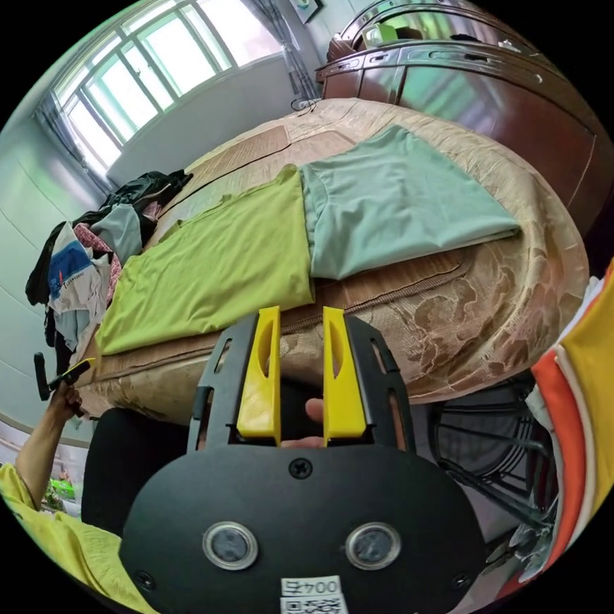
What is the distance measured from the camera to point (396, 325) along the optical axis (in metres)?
0.220

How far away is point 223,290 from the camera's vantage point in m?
0.327

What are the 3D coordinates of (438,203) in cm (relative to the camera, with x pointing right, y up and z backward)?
(21.7, 17.4, -26.3)

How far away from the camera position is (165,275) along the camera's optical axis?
0.457 meters

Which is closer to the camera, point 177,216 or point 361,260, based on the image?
point 361,260

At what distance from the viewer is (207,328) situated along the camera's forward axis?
0.970 feet

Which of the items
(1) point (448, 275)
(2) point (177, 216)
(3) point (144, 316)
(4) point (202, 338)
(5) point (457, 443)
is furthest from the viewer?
(2) point (177, 216)

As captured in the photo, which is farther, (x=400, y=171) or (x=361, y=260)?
(x=400, y=171)

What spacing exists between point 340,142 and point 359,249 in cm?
57.3

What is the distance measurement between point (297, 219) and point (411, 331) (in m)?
0.258

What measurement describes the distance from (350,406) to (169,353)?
14.13 inches

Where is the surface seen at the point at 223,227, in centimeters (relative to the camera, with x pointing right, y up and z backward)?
(-21.2, 20.5, -45.9)

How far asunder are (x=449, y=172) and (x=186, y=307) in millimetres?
580

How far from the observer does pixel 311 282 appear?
0.255 meters

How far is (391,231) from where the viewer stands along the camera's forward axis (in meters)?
0.253

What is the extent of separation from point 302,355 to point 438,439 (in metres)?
0.663

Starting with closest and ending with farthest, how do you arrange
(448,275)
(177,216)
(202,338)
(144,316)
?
(448,275)
(202,338)
(144,316)
(177,216)

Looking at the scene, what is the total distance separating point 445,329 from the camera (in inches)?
8.27

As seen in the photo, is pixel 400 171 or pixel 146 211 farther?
pixel 146 211

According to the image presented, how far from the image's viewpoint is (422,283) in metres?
0.224

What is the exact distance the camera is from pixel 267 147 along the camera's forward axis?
2.490 feet

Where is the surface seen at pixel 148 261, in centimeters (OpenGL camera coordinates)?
(-55.4, 16.7, -55.3)

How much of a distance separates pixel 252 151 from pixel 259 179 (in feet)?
1.518
